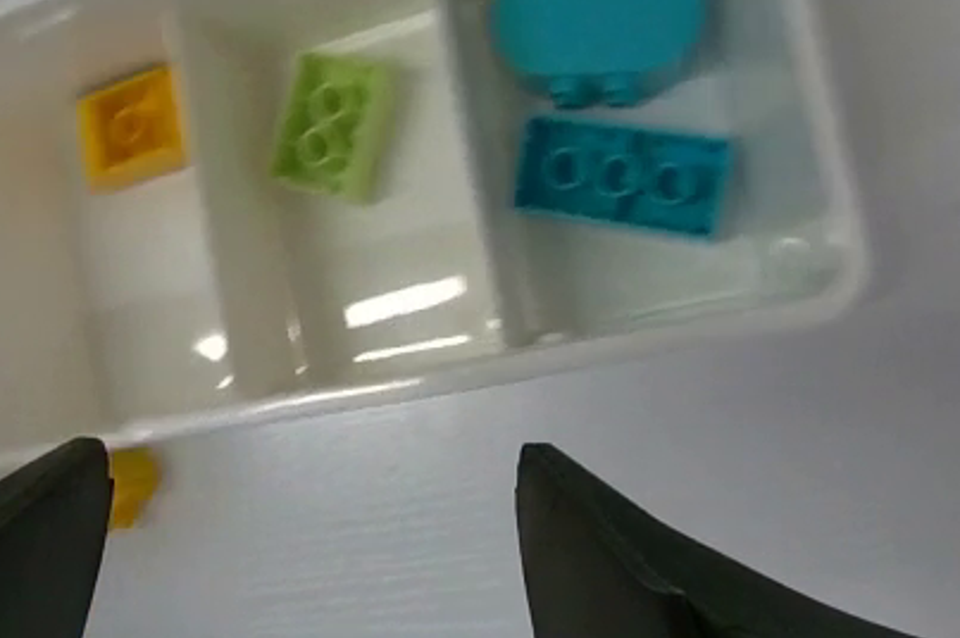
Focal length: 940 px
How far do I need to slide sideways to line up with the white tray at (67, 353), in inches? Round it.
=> Roughly 4 in left for the white tray at (67, 353).
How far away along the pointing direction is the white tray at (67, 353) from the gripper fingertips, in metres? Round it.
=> Estimated 0.16 m.
